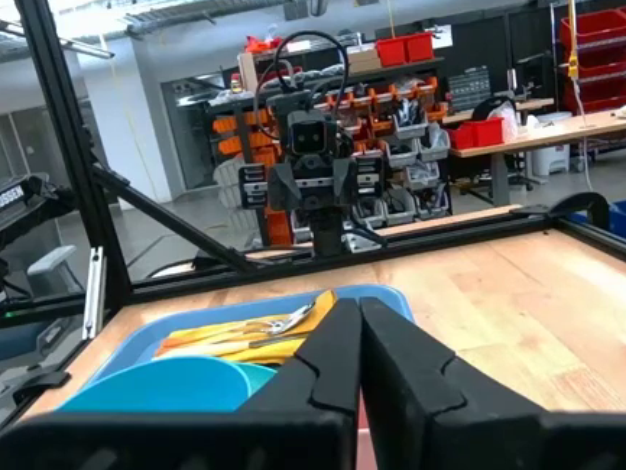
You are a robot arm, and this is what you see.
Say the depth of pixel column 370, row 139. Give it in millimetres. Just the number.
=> 2350
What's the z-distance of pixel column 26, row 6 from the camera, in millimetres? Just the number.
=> 666
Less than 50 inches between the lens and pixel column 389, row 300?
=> yes
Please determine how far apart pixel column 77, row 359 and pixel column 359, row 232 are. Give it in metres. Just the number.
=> 0.469
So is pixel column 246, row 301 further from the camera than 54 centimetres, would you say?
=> yes
